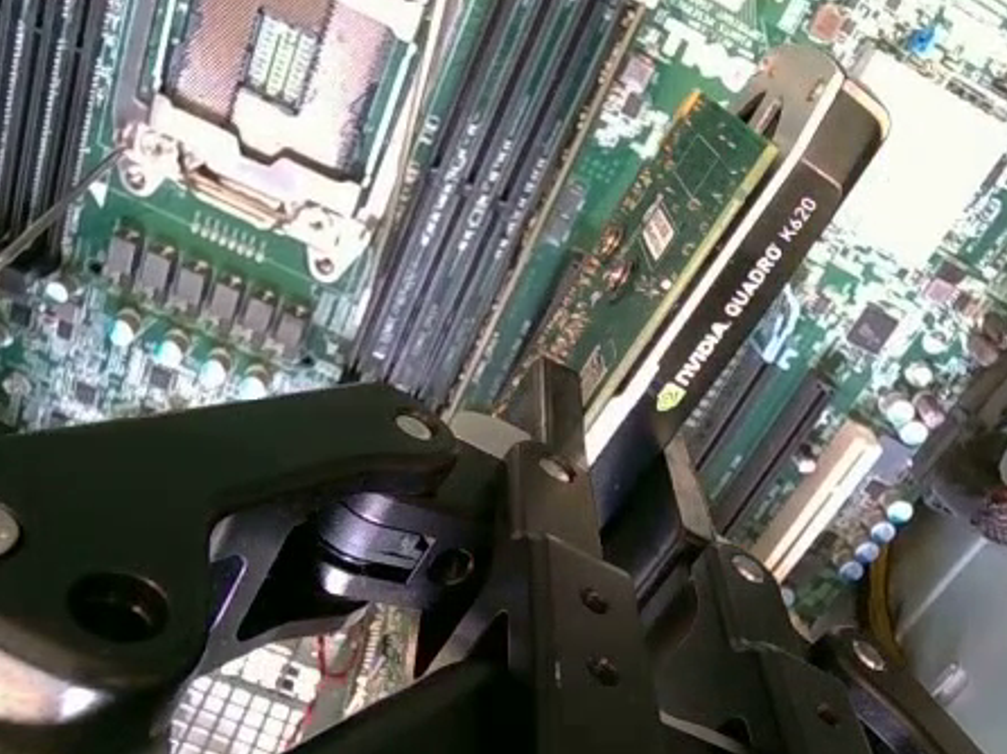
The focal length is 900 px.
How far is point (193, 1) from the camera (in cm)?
22.3
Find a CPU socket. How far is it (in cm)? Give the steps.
Pixel: (296, 41)
Opposite edges: (149, 40), (417, 119)
Span in the image = sqrt((417 - 149)^2 + (119 - 40)^2) = 279 px
True span ≈ 7.1 cm
Depth = focal length * true span / span in the image = 900 * 7.1 / 279 = 22.9 cm
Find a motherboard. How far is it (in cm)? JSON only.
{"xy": [220, 165], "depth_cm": 24.1}
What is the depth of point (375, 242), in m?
0.254
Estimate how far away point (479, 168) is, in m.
0.241
